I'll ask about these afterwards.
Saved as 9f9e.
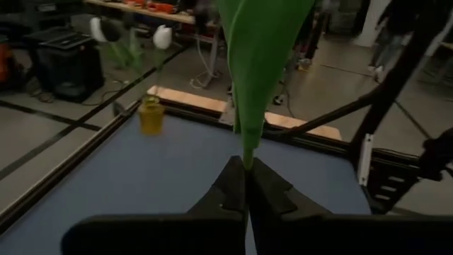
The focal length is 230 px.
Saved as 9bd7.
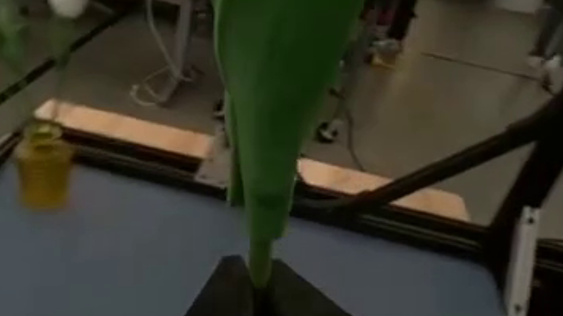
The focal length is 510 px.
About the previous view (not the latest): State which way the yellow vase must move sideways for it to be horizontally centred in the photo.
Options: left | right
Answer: right
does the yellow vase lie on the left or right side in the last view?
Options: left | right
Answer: left
